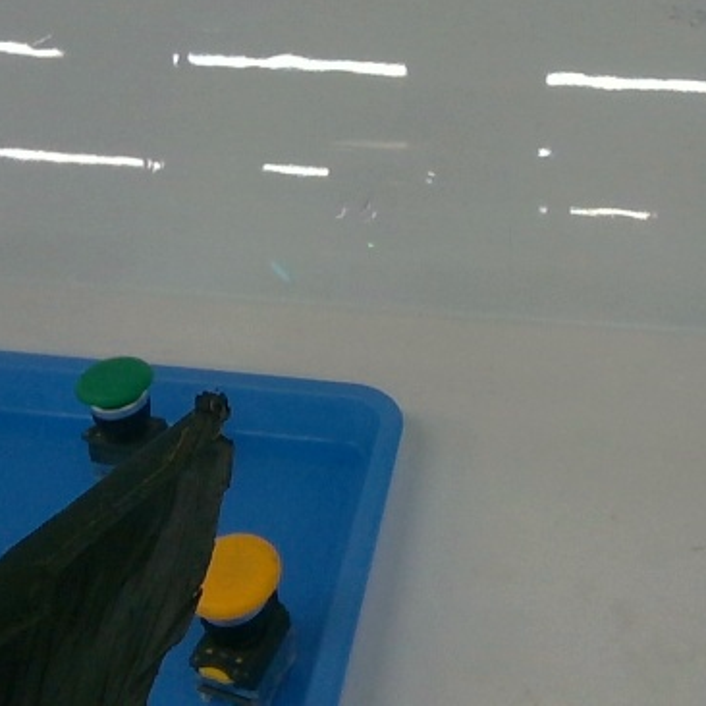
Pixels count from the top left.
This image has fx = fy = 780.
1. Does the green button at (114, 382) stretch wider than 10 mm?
Yep.
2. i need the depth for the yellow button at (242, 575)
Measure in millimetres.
308 mm.
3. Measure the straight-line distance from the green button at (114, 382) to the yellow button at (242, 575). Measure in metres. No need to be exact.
0.15 m.
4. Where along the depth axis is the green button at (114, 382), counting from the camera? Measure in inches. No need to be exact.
16 in.
